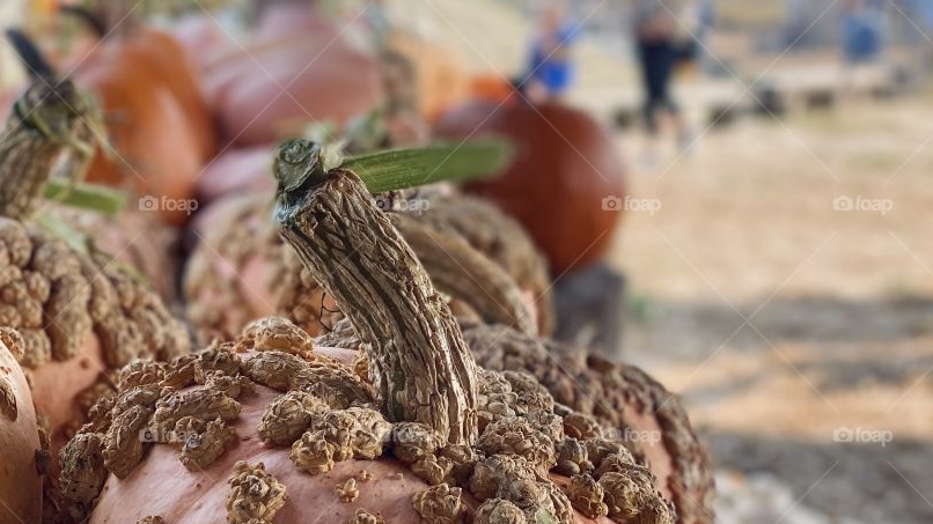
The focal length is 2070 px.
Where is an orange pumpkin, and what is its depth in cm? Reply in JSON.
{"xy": [148, 117], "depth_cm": 170.2}
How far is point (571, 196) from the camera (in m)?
1.820
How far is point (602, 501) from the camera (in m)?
0.990
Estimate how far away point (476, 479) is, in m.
0.965
